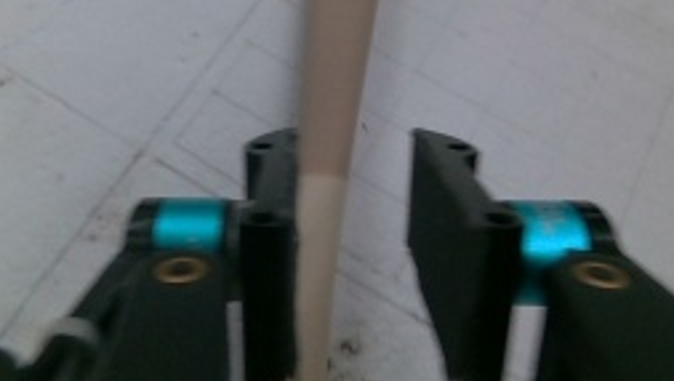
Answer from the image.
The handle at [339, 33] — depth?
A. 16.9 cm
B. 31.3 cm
A.
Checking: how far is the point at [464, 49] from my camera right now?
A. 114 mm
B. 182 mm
B.
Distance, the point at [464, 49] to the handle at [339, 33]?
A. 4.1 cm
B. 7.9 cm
A.
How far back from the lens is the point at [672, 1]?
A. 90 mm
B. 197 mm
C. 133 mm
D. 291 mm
B.
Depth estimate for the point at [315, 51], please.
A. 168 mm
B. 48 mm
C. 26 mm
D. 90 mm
A.
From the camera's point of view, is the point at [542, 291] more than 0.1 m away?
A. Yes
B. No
B.
